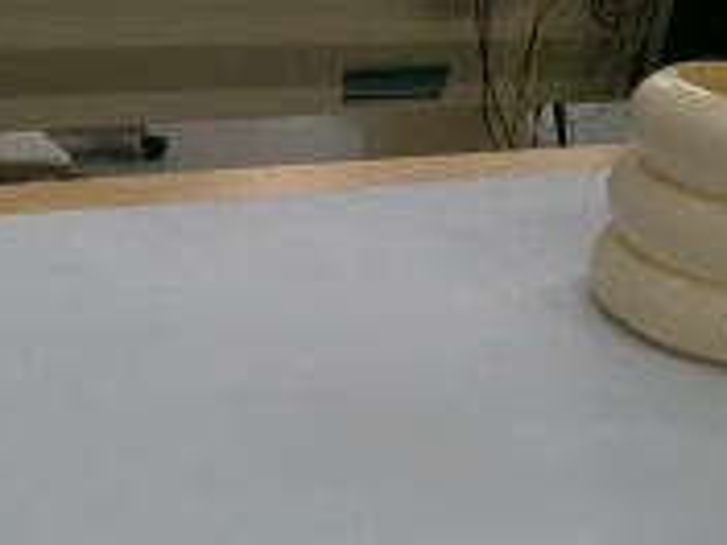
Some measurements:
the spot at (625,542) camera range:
269mm
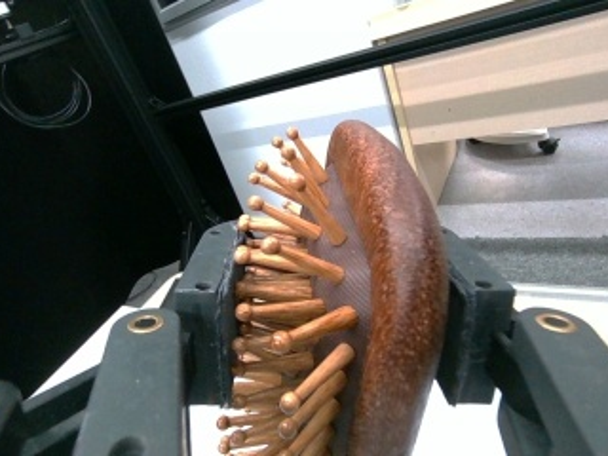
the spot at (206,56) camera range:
1428mm
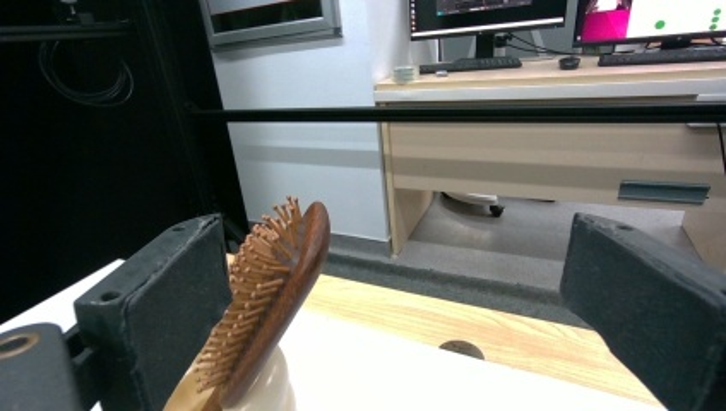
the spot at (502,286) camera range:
1402mm
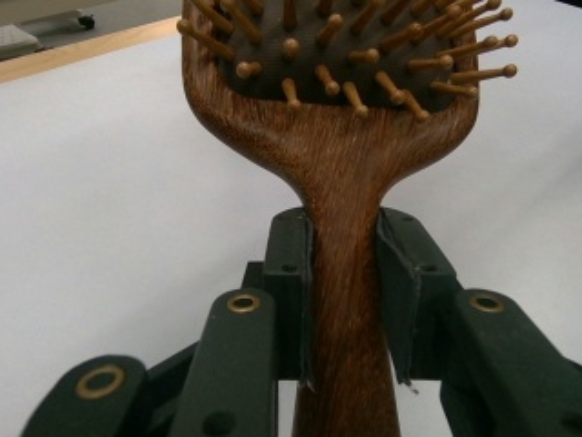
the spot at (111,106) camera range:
312mm
